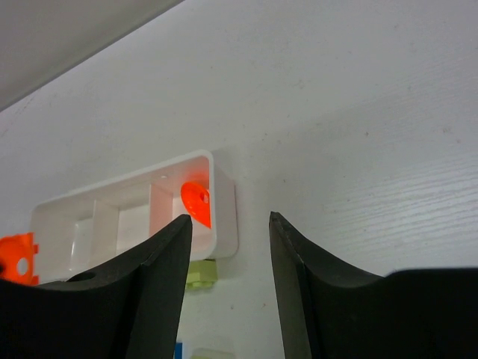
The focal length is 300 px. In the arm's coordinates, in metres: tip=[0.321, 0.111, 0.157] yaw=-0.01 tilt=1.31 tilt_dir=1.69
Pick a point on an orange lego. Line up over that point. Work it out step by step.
Orange lego: at (19, 250)
Where the gripper would land: (306, 257)
Offset right in the image: about -0.170 m
Offset up in the image: about -0.001 m
Image right, in the arm's axes = (cos(yaw), sin(yaw)) = (cos(-0.01), sin(-0.01)) = (1.000, -0.010)
Image up, in the arm's axes = (-sin(yaw), cos(yaw)) = (0.010, 1.000)
Move = offset right * image right + offset up * image up = -0.170 * (1.000, -0.010) + (-0.001) * (0.010, 1.000) = (-0.170, 0.001) m
New position = tip + move = (0.321, 0.111) + (-0.170, 0.001) = (0.151, 0.112) m
Length of the move = sqrt((-0.170)^2 + 0.001^2) = 0.170 m
Lined up already (within 0.02 m)? 0.170 >= 0.02, so no
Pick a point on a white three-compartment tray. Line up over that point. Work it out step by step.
White three-compartment tray: at (84, 227)
Where the gripper would land: (306, 257)
Offset right in the image: about -0.306 m
Offset up in the image: about 0.064 m
Image right, in the arm's axes = (cos(yaw), sin(yaw)) = (cos(-0.01), sin(-0.01)) = (1.000, -0.010)
Image up, in the arm's axes = (-sin(yaw), cos(yaw)) = (0.010, 1.000)
Move = offset right * image right + offset up * image up = -0.306 * (1.000, -0.010) + 0.064 * (0.010, 1.000) = (-0.305, 0.067) m
New position = tip + move = (0.321, 0.111) + (-0.305, 0.067) = (0.016, 0.178) m
Length of the move = sqrt((-0.305)^2 + 0.067^2) = 0.312 m
Lined up already (within 0.02 m)? 0.312 >= 0.02, so no
